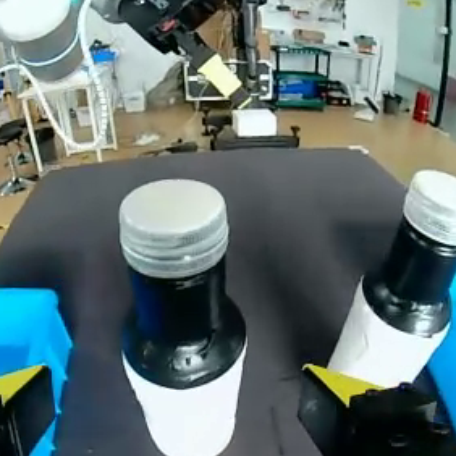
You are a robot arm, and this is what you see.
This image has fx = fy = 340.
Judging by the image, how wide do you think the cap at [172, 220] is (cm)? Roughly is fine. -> around 4 cm
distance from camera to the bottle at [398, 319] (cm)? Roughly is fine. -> around 15 cm
